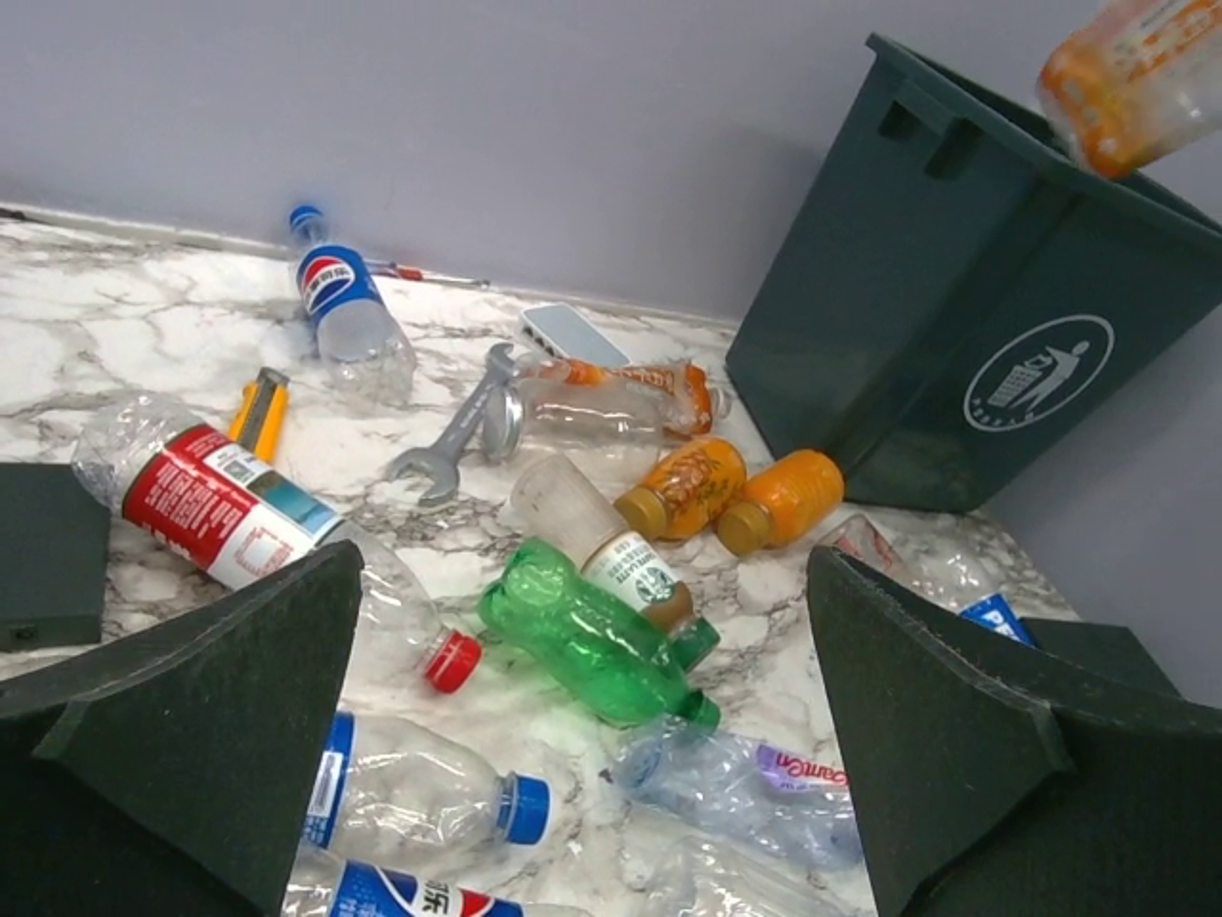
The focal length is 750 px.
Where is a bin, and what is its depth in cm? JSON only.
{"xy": [965, 291], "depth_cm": 55.1}
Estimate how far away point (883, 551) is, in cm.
60.6
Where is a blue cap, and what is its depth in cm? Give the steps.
Pixel: (524, 797)
Edge pixels: (500, 806), (549, 815)
Span in pixels = sqrt((549 - 500)^2 + (815 - 806)^2) = 50 px
Actual span: about 2.3 cm
Distance from the camera = focal length * actual span / span in pixels = 750 * 2.3 / 50 = 34.5 cm
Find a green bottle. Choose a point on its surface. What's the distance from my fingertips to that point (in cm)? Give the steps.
Where the fingertips would meet: pixel (583, 563), depth: about 14.9 cm
Green bottle: pixel (587, 639), depth: about 42.7 cm
Ahead = object depth - fingertip depth = 42.7 - 14.9 = 27.8 cm
Right of the fingertips: about -1.1 cm
Down from the fingertips: about 7.9 cm
Total distance = sqrt(ahead^2 + right^2 + down^2) = sqrt(27.8^2 + (-1.1)^2 + 7.9^2) = 28.9 cm
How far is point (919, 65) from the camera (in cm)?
58.3
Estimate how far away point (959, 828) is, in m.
0.084
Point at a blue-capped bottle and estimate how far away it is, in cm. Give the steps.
Pixel: (367, 352)
Edge pixels: (313, 326), (379, 292)
Span in pixels = sqrt((379 - 313)^2 + (326 - 292)^2) = 74 px
Actual span: about 5.5 cm
Distance from the camera = focal length * actual span / span in pixels = 750 * 5.5 / 74 = 55.7 cm
